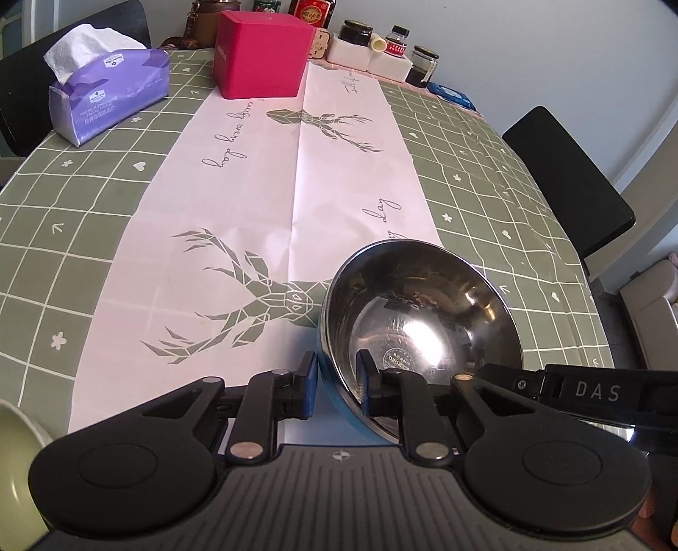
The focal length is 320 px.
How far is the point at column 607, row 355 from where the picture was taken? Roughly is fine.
It's 311 mm away.
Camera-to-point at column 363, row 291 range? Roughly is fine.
197 mm or so.
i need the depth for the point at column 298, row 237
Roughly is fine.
259 mm, roughly.
